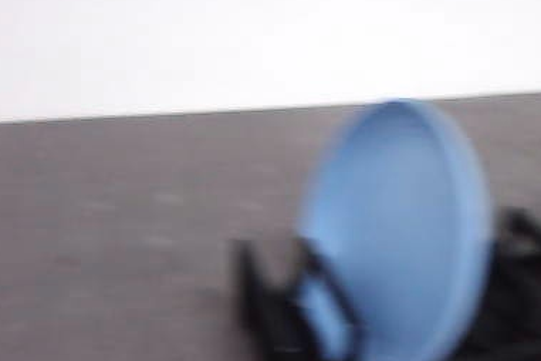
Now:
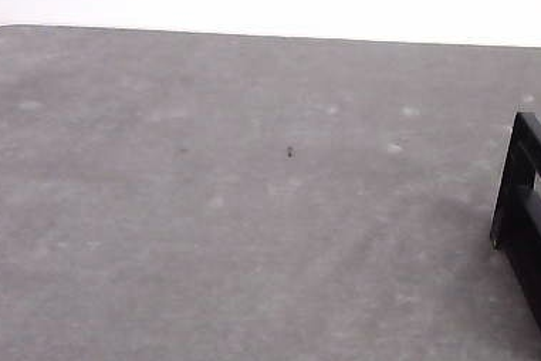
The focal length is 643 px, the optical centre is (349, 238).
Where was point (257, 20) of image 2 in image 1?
[15, 108]
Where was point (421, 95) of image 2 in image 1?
[179, 179]
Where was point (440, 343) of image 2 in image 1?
out of view
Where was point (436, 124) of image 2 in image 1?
[194, 209]
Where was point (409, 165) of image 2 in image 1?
[174, 258]
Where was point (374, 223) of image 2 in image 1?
[150, 323]
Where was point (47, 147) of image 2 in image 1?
out of view
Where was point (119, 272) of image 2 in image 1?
out of view
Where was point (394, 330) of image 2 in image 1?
out of view
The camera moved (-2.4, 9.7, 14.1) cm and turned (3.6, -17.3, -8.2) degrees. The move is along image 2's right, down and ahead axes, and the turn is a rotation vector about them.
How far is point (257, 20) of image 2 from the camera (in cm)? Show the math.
In image 1: (15, 108)
Lens distortion: small
Without the rotation = (15, 108) rotated by (-3.6, 17.3, 8.2) degrees = (252, 132)
Shift in y = 132 − 20 = 112 px
Pixels from centre = 132 − 238 = -106 px
Depth = (focal length × move down − pixels from centre × move ahead) ÷ shift = (643 × 9.7 − (-106) × 14.1) ÷ 112 = (6237.1 − (-1494.6)) ÷ 112 = 7731.7 ÷ 112 = 69.0 cm
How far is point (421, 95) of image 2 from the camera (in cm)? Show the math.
In image 1: (179, 179)
Lens distortion: small
Without the rotation = (179, 179) rotated by (-3.6, 17.3, 8.2) degrees = (384, 212)
Shift in y = 212 − 95 = 117 px
Pixels from centre = 212 − 238 = -26 px
Depth = (focal length × move down − pixels from centre × move ahead) ÷ shift = (643 × 9.7 − (-26) × 14.1) ÷ 117 = (6237.1 − (-366.6)) ÷ 117 = 6603.7 ÷ 117 = 56.4 cm
